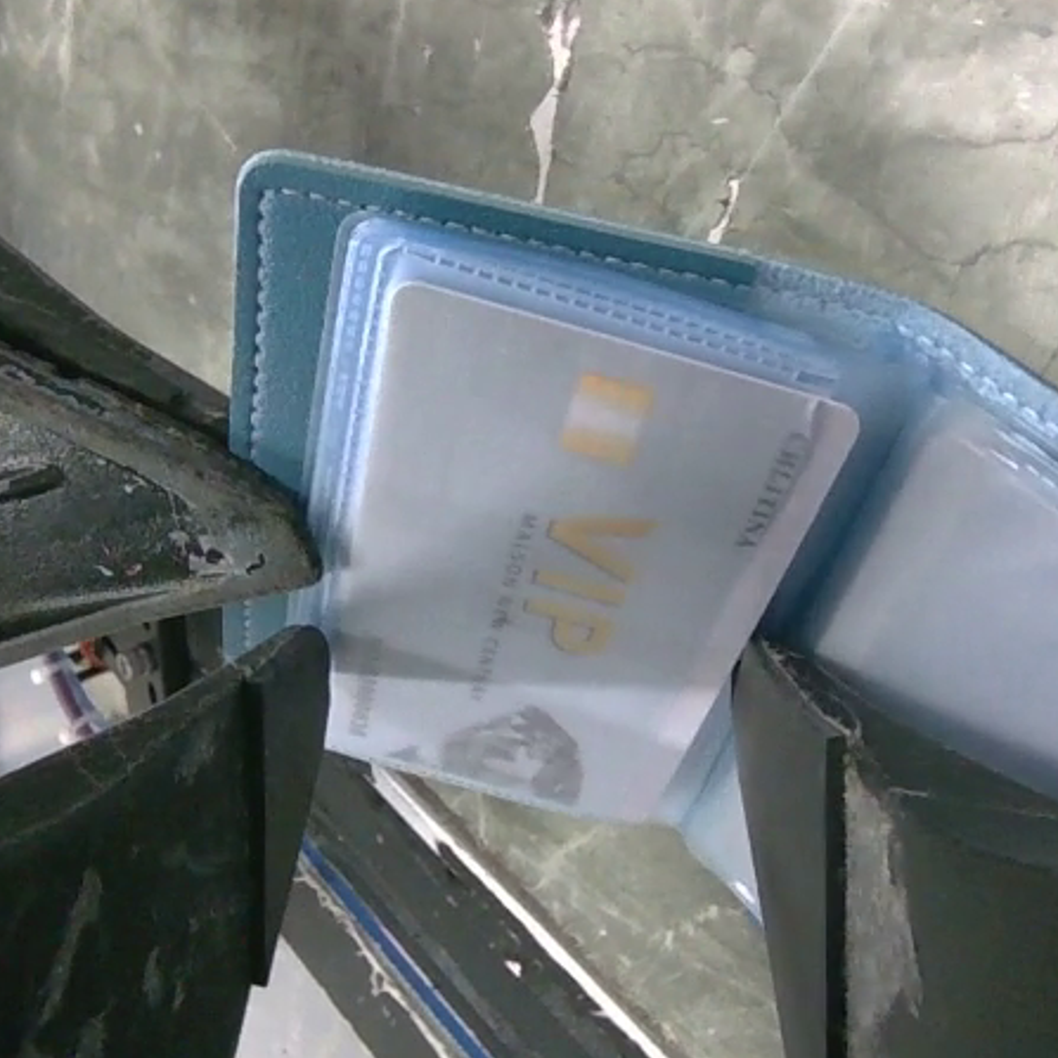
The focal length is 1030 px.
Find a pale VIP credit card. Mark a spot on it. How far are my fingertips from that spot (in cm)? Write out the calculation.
Where the fingertips would meet: at (528, 652), depth ≈ 14.9 cm
Pale VIP credit card: at (595, 479), depth ≈ 12.1 cm
Ahead = object depth - fingertip depth = 12.1 - 14.9 = -2.8 cm
Right of the fingertips ≈ 0.9 cm
Down from the fingertips ≈ -2.4 cm
Straight-line distance = sqrt(ahead^2 + right^2 + down^2) = sqrt((-2.8)^2 + 0.9^2 + (-2.4)^2) = 3.8 cm
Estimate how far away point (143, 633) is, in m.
0.34
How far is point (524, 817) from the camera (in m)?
0.22
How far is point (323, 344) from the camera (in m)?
0.12
